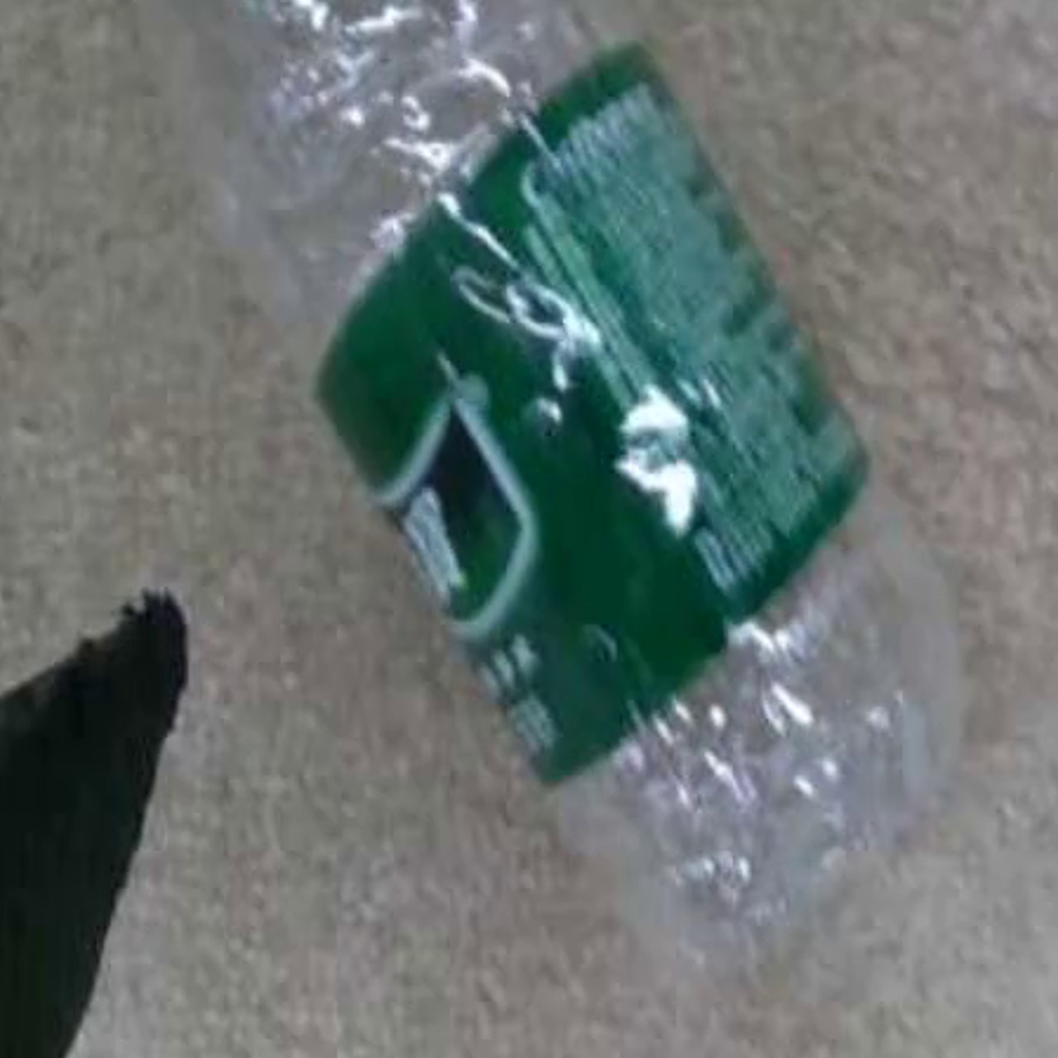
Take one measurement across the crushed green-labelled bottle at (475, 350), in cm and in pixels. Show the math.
Physical span ≈ 5.9 cm
Edges: (334, 428), (735, 208)
Span in pixels = √((735 - 334)² + (428 - 208)²) = 457 px
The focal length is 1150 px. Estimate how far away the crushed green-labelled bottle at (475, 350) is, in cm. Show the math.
Depth = focal length × physical span / span in pixels = 1150 × 5.9 / 457 = 14.8 cm
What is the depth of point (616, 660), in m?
0.15
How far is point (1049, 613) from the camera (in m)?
0.22
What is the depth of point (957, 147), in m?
0.21
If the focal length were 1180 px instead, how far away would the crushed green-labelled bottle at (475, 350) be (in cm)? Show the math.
Depth = focal length × physical span / span in pixels = 1180 × 5.9 / 457 = 15.2 cm
